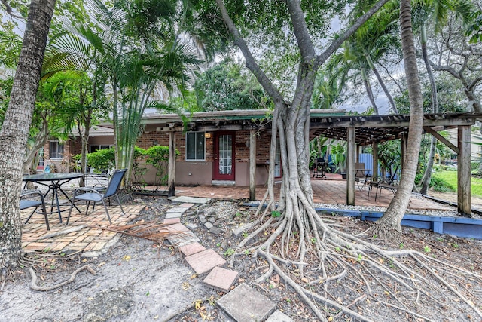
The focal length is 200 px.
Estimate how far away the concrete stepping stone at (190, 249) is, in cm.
302.5
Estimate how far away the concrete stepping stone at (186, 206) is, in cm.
504.3
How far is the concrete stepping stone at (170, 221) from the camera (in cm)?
401.2
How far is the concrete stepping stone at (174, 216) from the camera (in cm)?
432.8
